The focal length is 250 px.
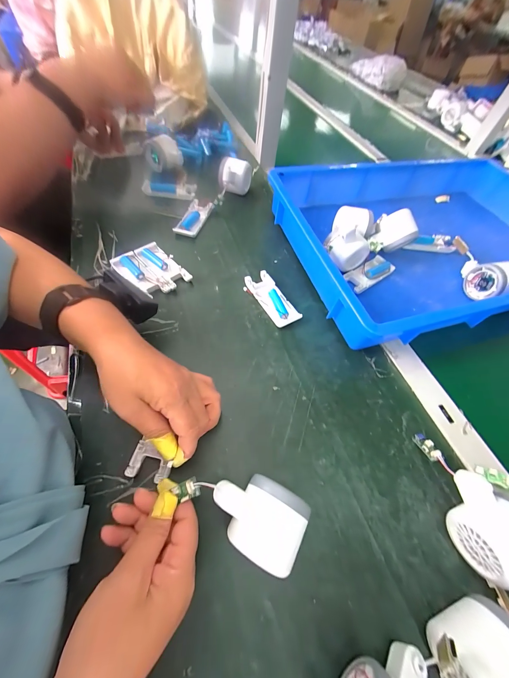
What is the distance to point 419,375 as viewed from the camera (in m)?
0.337

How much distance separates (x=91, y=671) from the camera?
0.139 metres

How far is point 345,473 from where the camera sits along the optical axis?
10.68 inches

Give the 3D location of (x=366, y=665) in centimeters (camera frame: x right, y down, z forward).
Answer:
(8.4, 24.3, 18.4)

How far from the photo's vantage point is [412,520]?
253mm

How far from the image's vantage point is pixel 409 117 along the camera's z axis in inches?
35.50

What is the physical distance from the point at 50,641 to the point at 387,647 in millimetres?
251

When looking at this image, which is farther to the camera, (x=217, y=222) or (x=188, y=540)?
(x=217, y=222)

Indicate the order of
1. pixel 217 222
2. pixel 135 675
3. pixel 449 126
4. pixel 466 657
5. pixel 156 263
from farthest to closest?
1. pixel 449 126
2. pixel 217 222
3. pixel 156 263
4. pixel 466 657
5. pixel 135 675

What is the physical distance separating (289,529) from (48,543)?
179 mm

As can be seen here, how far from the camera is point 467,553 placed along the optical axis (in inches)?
9.08

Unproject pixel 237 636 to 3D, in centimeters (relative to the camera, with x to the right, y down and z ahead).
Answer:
(-1.3, 24.0, 19.9)

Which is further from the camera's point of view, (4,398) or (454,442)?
(454,442)

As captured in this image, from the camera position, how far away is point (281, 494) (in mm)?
208

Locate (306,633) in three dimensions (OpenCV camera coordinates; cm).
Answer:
(4.3, 24.3, 20.4)

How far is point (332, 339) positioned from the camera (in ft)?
1.180

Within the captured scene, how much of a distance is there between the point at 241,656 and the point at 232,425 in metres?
0.176

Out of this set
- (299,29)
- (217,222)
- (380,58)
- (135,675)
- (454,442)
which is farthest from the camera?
(299,29)

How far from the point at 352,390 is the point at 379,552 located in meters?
0.162

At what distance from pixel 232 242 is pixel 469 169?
0.570 meters

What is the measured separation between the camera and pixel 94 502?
237 mm

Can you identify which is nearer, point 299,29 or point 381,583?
point 381,583

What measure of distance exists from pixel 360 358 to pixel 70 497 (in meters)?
0.350
